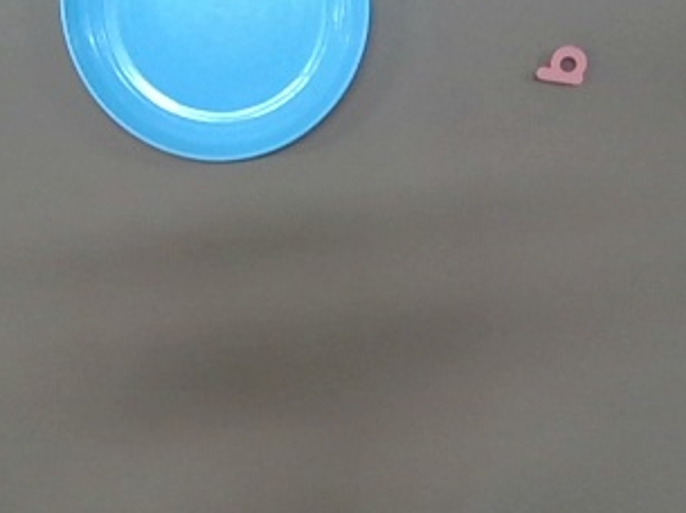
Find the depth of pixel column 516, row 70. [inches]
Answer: 23.5in.
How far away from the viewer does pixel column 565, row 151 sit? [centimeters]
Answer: 61.3cm.
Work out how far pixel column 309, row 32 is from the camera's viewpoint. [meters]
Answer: 0.574m.
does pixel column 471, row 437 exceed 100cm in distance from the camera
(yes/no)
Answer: No.
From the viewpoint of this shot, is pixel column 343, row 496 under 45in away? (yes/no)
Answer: Yes.
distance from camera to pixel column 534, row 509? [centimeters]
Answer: 68.6cm.
